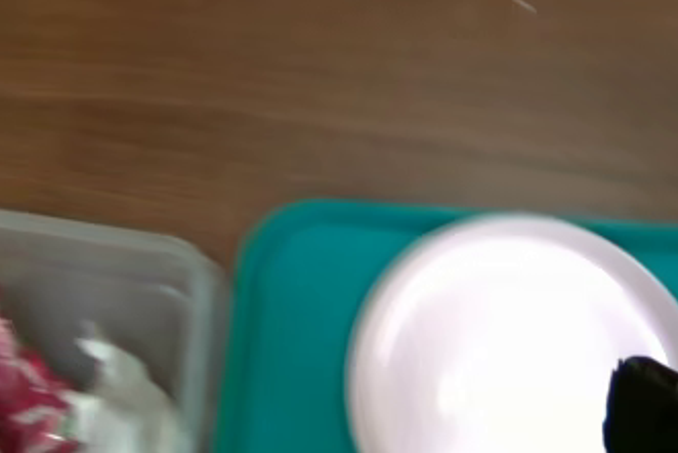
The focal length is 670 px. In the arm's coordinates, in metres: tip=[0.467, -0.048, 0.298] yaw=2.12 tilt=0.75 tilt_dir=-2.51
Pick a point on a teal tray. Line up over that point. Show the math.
Teal tray: pixel (324, 246)
Going straight down, the gripper lands at: (329, 359)
Error right in the picture ~ -0.003 m
Error up in the picture ~ 0.065 m
Picture right, in the arm's axes = (cos(yaw), sin(yaw)) = (cos(2.12), sin(2.12)) = (-0.522, 0.853)
Picture up, in the arm's axes = (-sin(yaw), cos(yaw)) = (-0.853, -0.522)
Move = error right * picture right + error up * picture up = -0.003 * (-0.522, 0.853) + 0.065 * (-0.853, -0.522) = (-0.054, -0.036) m
Target = tip + move = (0.467, -0.048) + (-0.054, -0.036) = (0.413, -0.084) m
Distance to move = sqrt((-0.054)**2 + (-0.036)**2) = 0.065 m
Lined up before moving (within 0.02 m)? 0.065 >= 0.02, so no
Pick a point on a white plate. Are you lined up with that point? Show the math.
White plate: pixel (517, 302)
Going straight down, the gripper lands at: (329, 359)
Error right in the picture ~ 0.107 m
Error up in the picture ~ 0.032 m
Picture right, in the arm's axes = (cos(yaw), sin(yaw)) = (cos(2.12), sin(2.12)) = (-0.522, 0.853)
Picture up, in the arm's axes = (-sin(yaw), cos(yaw)) = (-0.853, -0.522)
Move = error right * picture right + error up * picture up = 0.107 * (-0.522, 0.853) + 0.032 * (-0.853, -0.522) = (-0.083, 0.075) m
Target = tip + move = (0.467, -0.048) + (-0.083, 0.075) = (0.384, 0.027) m
Distance to move = sqrt((-0.083)**2 + 0.075**2) = 0.112 m
Lined up (within 0.02 m)? 0.112 >= 0.02, so no
